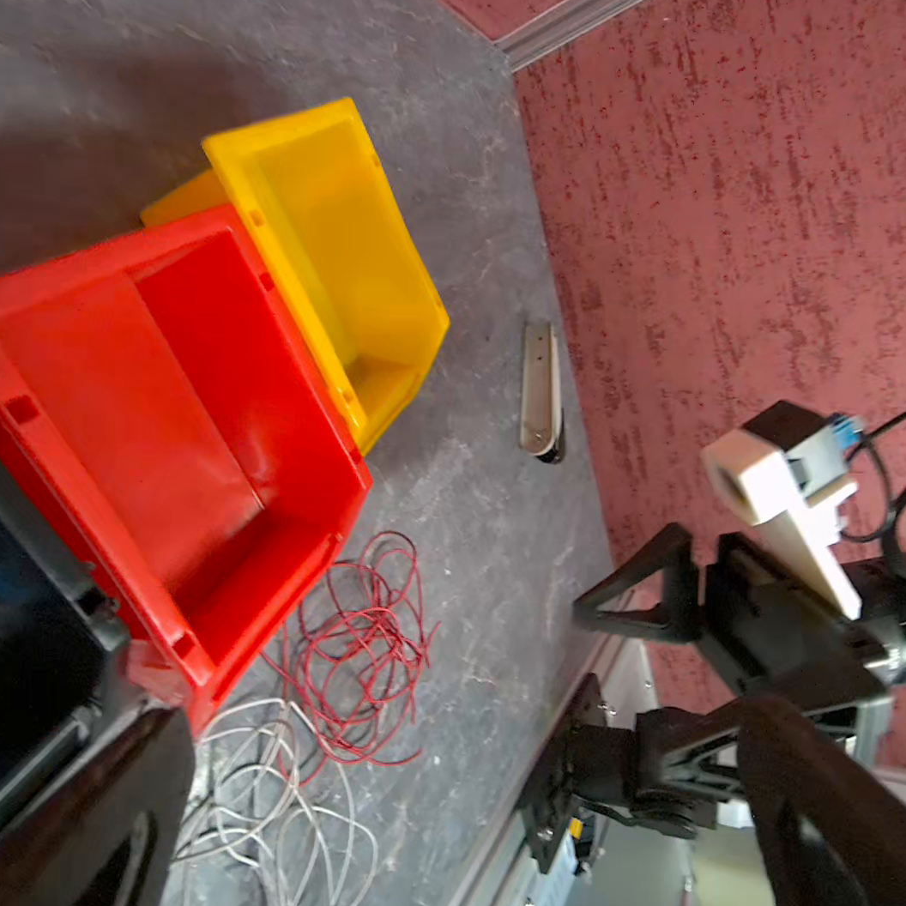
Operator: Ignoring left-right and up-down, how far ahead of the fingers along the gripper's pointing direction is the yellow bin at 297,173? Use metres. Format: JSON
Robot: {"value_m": 0.320}
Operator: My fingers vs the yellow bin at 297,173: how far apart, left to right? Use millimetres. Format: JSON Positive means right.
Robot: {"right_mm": -105}
